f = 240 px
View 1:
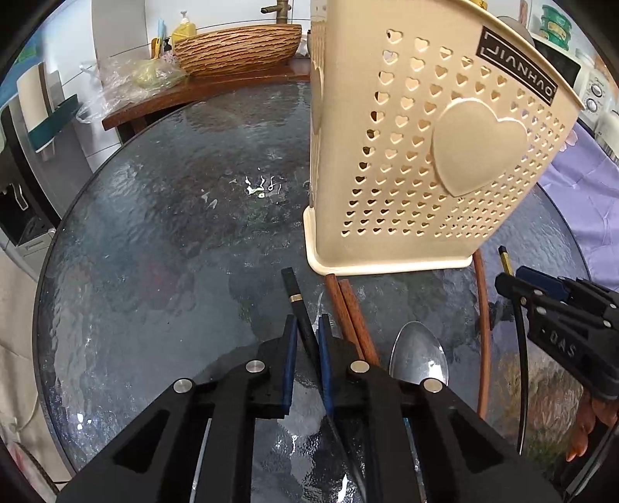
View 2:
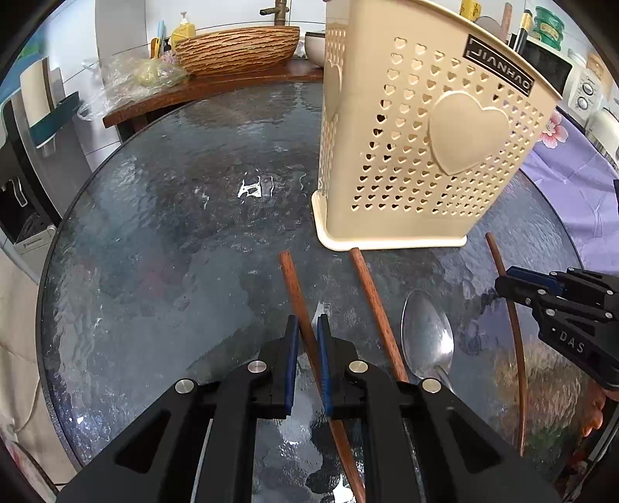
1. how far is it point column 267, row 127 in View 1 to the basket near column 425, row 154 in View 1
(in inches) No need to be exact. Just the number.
10
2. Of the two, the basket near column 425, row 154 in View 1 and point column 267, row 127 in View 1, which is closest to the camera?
basket near column 425, row 154 in View 1
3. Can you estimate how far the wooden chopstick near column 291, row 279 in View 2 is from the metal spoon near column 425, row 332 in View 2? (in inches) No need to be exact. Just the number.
4
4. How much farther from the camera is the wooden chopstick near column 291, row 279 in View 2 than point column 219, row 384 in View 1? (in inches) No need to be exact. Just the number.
3
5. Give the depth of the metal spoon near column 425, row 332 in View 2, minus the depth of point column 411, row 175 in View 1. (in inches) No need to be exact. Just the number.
2
